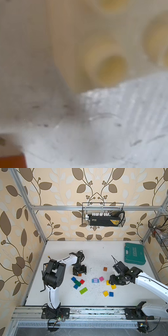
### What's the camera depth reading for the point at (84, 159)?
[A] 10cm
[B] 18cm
A

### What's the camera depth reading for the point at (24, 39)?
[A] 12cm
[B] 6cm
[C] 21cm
B

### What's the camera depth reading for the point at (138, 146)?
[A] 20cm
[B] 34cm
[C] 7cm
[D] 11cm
D

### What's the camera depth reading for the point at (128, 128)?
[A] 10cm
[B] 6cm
A

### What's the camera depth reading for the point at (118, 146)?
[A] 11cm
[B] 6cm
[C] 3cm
A

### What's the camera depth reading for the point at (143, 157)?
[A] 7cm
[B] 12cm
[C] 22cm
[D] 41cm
B

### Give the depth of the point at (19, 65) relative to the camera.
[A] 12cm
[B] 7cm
B

